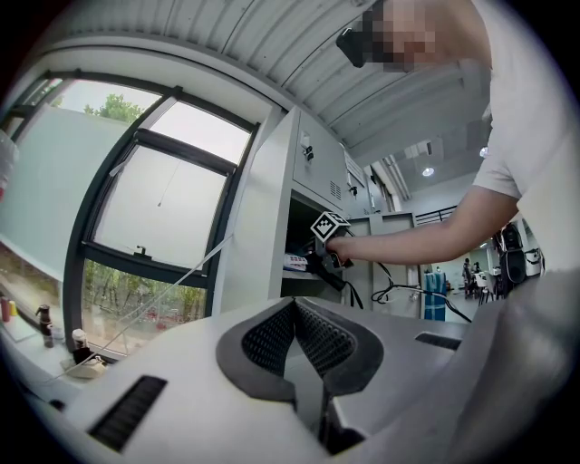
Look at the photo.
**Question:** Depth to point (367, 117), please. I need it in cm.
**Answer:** roughly 125.2 centimetres

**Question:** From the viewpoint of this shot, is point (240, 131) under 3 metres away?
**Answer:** yes

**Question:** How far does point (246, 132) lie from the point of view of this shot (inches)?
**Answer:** roughly 46.6 inches

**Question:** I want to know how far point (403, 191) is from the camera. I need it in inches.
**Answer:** roughly 191.2 inches

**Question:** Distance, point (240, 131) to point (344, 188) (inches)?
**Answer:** roughly 49.2 inches

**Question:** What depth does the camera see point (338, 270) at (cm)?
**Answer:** roughly 35.1 centimetres

